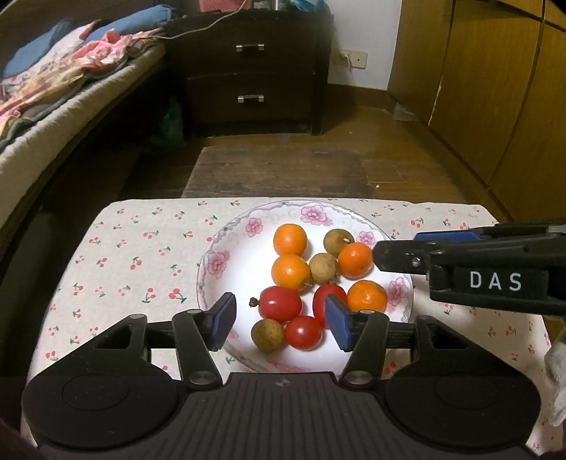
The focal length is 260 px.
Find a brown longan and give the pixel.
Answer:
[266, 334]

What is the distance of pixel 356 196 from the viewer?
14.06 inches

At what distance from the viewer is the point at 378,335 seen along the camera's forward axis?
0.268 feet

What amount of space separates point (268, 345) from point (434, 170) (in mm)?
993

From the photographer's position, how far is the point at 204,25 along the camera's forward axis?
24.31 inches

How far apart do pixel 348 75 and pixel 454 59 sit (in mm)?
613

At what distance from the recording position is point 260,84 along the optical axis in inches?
32.16

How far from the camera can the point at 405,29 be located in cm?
85.2

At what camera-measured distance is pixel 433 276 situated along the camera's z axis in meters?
0.093

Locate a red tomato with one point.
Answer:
[279, 303]

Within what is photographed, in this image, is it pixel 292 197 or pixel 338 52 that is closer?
pixel 292 197

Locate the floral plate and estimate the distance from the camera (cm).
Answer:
(227, 248), 24.6 cm

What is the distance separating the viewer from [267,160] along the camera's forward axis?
16.09 inches

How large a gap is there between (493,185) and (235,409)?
2.976 ft

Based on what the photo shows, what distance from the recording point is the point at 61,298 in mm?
210

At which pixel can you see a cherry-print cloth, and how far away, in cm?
[142,254], 26.2 cm

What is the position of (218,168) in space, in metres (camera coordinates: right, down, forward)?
(-0.100, -0.110, 0.393)

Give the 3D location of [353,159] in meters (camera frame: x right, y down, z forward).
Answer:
(0.120, -0.135, 0.423)

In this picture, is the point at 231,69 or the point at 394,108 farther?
the point at 394,108

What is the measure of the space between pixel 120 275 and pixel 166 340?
0.642 ft

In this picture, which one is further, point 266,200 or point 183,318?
point 266,200
